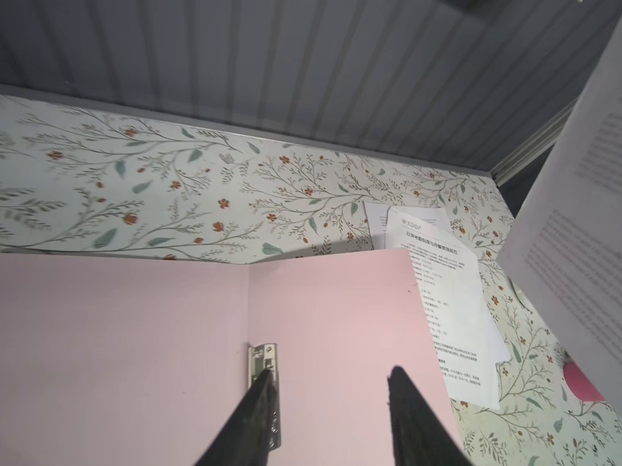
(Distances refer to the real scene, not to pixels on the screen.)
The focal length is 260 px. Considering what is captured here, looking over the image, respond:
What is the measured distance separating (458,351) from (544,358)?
0.20m

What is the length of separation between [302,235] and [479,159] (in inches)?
23.71

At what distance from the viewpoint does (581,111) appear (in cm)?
15.7

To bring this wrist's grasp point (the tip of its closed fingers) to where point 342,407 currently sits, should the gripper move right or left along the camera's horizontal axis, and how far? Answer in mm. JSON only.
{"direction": "right", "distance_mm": 32}

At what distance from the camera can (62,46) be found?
0.39m

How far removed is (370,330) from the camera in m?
0.37

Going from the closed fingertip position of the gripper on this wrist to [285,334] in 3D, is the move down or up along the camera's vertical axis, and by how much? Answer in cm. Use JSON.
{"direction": "down", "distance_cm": 6.7}

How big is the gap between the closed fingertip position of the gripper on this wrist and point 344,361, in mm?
272

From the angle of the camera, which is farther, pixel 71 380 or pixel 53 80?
pixel 53 80

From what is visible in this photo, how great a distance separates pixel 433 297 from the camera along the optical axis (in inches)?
17.59

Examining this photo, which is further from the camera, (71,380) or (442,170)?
(442,170)

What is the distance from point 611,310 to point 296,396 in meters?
0.28

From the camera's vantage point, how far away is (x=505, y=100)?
0.55 m

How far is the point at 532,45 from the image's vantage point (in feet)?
1.49

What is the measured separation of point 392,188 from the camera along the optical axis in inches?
21.86

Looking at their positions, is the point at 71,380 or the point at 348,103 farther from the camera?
the point at 348,103

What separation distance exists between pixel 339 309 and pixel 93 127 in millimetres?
437

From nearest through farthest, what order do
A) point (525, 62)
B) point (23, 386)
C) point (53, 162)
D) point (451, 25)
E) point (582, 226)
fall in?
point (582, 226), point (23, 386), point (53, 162), point (451, 25), point (525, 62)

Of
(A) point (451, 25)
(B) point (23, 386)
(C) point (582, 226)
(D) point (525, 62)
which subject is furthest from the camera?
(D) point (525, 62)

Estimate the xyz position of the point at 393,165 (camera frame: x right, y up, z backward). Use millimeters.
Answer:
(193, 145, -595)

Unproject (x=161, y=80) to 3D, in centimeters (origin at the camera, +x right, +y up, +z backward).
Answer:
(-24.0, 23.1, -44.5)

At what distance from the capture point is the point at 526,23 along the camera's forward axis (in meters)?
0.42

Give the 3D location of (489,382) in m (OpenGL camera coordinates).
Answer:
(0.289, -0.226, -0.400)

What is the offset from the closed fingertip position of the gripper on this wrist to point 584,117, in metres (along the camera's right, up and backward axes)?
(0.170, 0.121, -0.062)

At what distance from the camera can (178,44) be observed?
15.90 inches

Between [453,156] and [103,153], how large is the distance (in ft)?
2.45

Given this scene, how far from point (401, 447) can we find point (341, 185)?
461 millimetres
